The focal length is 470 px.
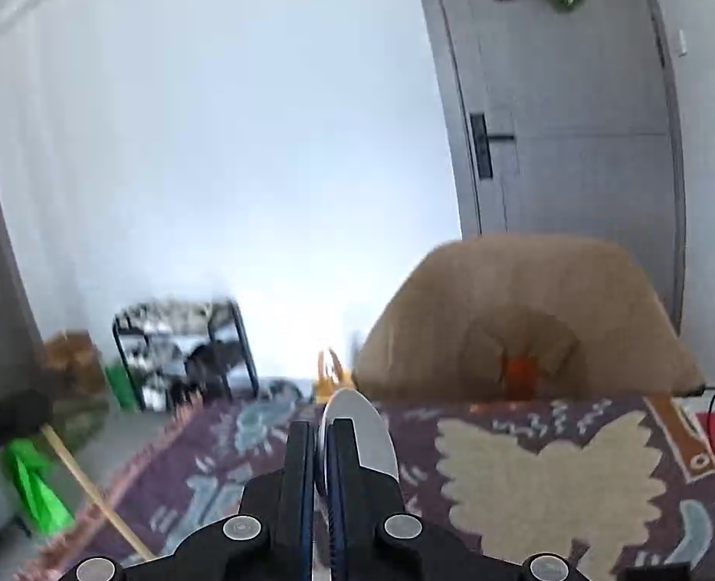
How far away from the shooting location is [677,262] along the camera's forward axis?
4.982 feet

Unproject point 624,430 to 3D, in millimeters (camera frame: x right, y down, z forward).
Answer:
(317, 158, 474)

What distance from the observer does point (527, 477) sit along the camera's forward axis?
442mm

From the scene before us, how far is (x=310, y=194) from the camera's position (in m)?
1.827

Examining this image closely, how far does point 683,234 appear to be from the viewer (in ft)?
4.798

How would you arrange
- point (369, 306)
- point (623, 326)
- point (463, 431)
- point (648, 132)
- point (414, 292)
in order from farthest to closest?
point (369, 306) > point (648, 132) > point (414, 292) > point (623, 326) > point (463, 431)

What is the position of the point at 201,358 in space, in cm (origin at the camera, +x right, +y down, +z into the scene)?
(-67.1, 29.1, 195.3)

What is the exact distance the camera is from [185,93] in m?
1.802

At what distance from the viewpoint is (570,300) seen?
0.683 metres

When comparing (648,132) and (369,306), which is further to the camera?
(369,306)

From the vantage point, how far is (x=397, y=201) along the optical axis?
5.744ft

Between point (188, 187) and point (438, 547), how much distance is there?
2084 mm

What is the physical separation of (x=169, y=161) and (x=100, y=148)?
445 mm

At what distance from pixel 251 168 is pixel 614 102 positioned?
142.6cm

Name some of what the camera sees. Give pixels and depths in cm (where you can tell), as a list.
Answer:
- long chopstick (89, 490)
- white plastic spoon (361, 436)
- blanket (541, 478): 43.5 cm

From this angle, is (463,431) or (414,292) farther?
(414,292)

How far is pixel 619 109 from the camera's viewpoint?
55.45 inches

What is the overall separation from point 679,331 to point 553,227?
0.694m
